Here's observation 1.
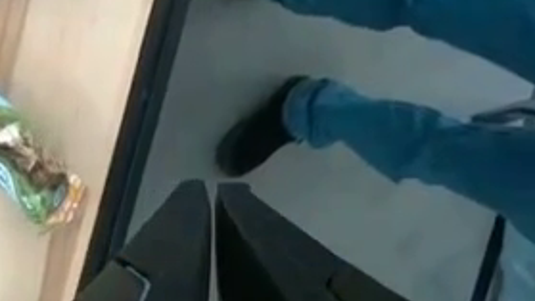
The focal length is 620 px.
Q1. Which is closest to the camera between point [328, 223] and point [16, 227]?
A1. Point [16, 227]

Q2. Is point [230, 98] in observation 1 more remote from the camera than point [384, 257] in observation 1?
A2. No

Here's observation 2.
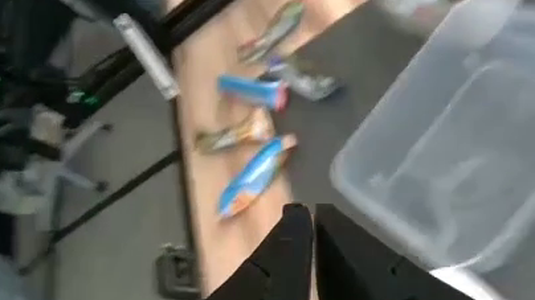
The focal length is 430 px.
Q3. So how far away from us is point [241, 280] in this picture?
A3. 0.07 meters

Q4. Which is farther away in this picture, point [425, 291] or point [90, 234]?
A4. Point [90, 234]

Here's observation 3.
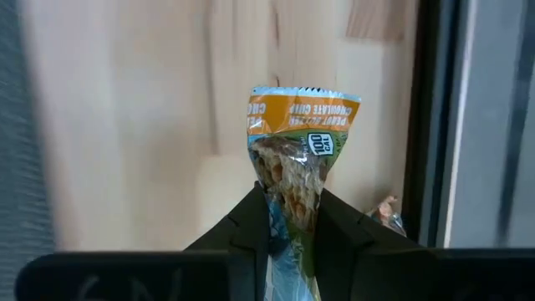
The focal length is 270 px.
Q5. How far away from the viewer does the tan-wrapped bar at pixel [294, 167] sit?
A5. 0.08 meters

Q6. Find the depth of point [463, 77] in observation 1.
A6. 1.70 meters

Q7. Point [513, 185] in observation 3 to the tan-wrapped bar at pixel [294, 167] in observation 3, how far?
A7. 0.22 meters

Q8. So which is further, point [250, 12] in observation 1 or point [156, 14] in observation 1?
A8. Point [250, 12] in observation 1

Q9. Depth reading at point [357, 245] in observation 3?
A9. 0.06 meters

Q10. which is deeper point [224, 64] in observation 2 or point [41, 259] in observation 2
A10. Point [41, 259] in observation 2

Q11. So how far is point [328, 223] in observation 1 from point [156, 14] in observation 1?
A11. 1.28 meters

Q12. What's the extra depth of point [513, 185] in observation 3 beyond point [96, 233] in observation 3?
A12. 0.04 meters

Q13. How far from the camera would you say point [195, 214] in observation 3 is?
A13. 0.17 meters

